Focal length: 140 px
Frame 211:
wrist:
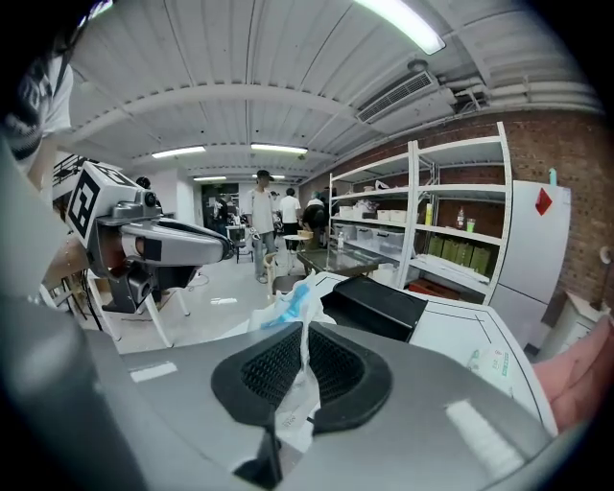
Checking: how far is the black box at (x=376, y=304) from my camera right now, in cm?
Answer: Around 34 centimeters.
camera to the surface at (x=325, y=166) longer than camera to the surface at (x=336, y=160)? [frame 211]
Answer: Yep.
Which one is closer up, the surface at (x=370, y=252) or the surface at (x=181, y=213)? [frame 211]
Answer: The surface at (x=370, y=252).
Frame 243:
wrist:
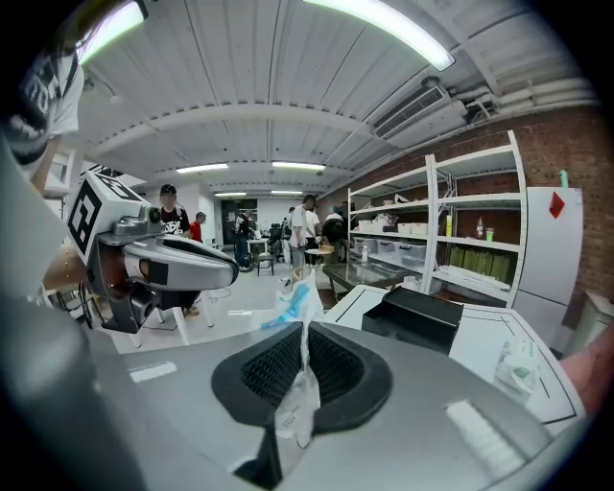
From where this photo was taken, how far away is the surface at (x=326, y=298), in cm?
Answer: Around 146 centimeters.
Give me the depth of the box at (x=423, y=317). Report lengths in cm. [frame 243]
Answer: Around 32 centimeters.
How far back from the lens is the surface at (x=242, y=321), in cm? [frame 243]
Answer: Around 157 centimeters.
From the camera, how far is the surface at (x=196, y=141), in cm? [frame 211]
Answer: Around 238 centimeters.
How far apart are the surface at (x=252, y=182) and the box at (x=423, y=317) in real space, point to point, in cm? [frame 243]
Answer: Around 593 centimeters.
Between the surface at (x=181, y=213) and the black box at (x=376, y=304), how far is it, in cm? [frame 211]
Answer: Around 574 centimeters.
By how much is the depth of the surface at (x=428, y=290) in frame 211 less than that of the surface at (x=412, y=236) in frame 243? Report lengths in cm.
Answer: 26 centimeters.
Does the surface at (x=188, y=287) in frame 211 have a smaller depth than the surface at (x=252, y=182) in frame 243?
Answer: Yep.
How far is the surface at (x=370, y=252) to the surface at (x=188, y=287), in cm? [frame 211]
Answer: Around 290 centimeters.
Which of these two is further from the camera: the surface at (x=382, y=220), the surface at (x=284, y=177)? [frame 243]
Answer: The surface at (x=284, y=177).
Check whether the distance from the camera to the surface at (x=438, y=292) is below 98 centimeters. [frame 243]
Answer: Nope.
